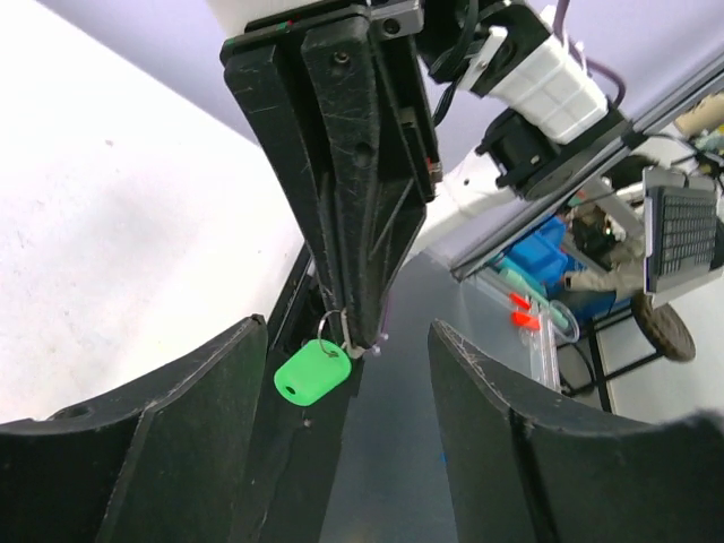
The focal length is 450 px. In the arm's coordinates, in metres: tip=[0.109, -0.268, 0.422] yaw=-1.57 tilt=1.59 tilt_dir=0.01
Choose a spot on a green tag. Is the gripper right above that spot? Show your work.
Green tag: pixel (312, 372)
Where the gripper would land: (283, 383)
Error right in the picture ≈ 0.009 m
Error up in the picture ≈ 0.004 m
Picture right, in the arm's axes = (cos(yaw), sin(yaw)) = (cos(-1.57), sin(-1.57)) = (0.001, -1.000)
Picture up, in the arm's axes = (-sin(yaw), cos(yaw)) = (1.000, 0.001)
Move = error right · picture right + error up · picture up = 0.009 · (0.001, -1.000) + 0.004 · (1.000, 0.001) = (0.004, -0.009) m
Goal = tip + move = (0.109, -0.268) + (0.004, -0.009) = (0.113, -0.277) m
Length of the move = √(0.004² + (-0.009)²) = 0.010 m
Lined up (within 0.02 m)? 0.010 < 0.02, so yes
